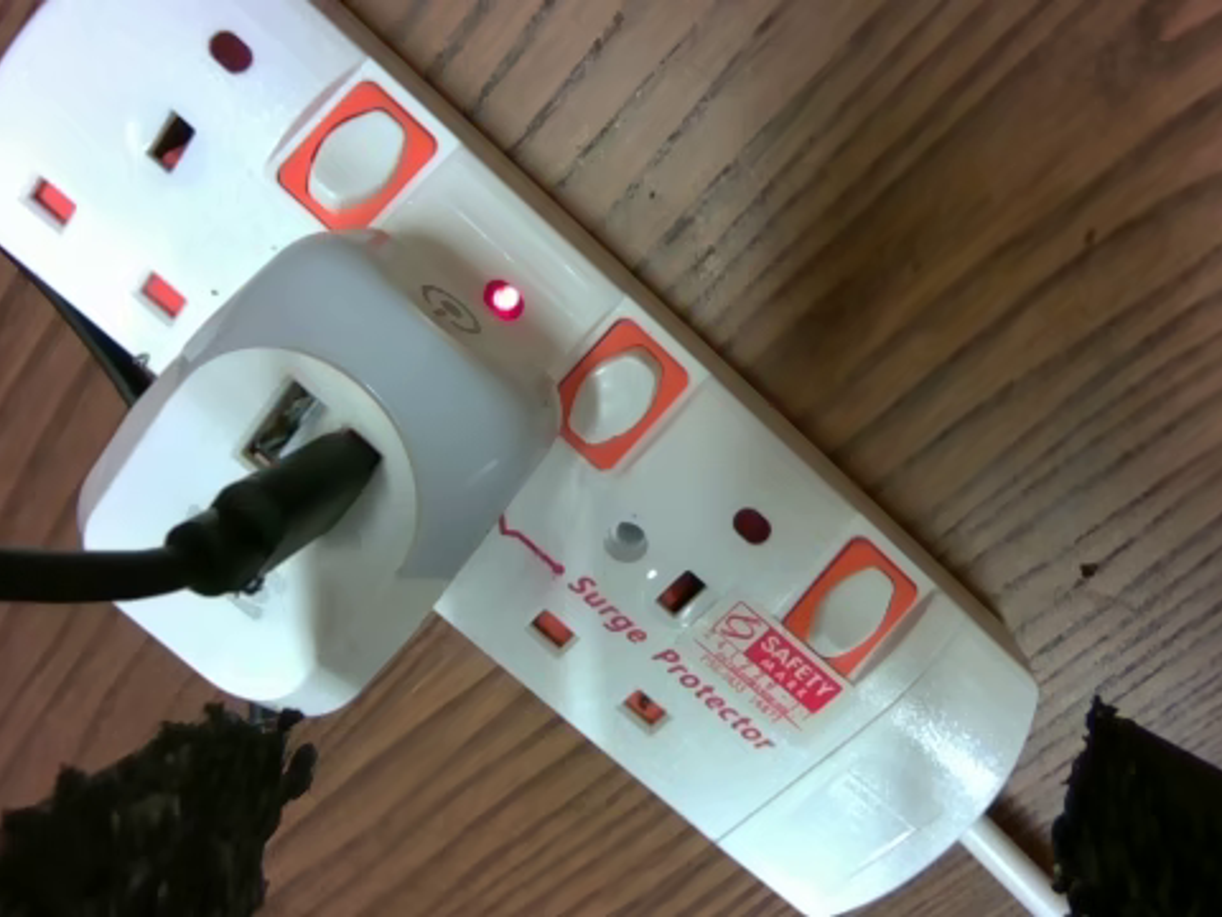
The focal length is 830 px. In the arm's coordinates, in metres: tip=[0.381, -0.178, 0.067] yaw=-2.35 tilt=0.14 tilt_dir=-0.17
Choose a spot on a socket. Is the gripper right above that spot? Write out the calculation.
Socket: at (714, 587)
Going straight down, the gripper lands at: (703, 578)
Gap right in the image: about 0.001 m
Gap up in the image: about -0.001 m
Image right, in the arm's axes = (cos(yaw), sin(yaw)) = (cos(-2.35), sin(-2.35)) = (-0.703, -0.711)
Image up, in the arm's axes = (-sin(yaw), cos(yaw)) = (0.711, -0.703)
Move = gap right * image right + gap up * image up = 0.001 * (-0.703, -0.711) + (-0.001) * (0.711, -0.703) = (-0.001, 0.000) m
Goal = tip + move = (0.381, -0.178) + (-0.001, 0.000) = (0.380, -0.178) m
Length of the move = sqrt((-0.001)^2 + 0.000^2) = 0.001 m
Lined up (within 0.02 m)? 0.001 < 0.02, so yes
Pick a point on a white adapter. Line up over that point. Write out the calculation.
White adapter: at (421, 370)
Going straight down, the gripper lands at: (703, 578)
Gap right in the image: about -0.033 m
Gap up in the image: about 0.041 m
Image right, in the arm's axes = (cos(yaw), sin(yaw)) = (cos(-2.35), sin(-2.35)) = (-0.703, -0.711)
Image up, in the arm's axes = (-sin(yaw), cos(yaw)) = (0.711, -0.703)
Move = gap right * image right + gap up * image up = -0.033 * (-0.703, -0.711) + 0.041 * (0.711, -0.703) = (0.052, -0.005) m
Goal = tip + move = (0.381, -0.178) + (0.052, -0.005) = (0.433, -0.183) m
Length of the move = sqrt(0.052^2 + (-0.005)^2) = 0.052 m
Already lined up (within 0.02 m)? 0.052 >= 0.02, so no
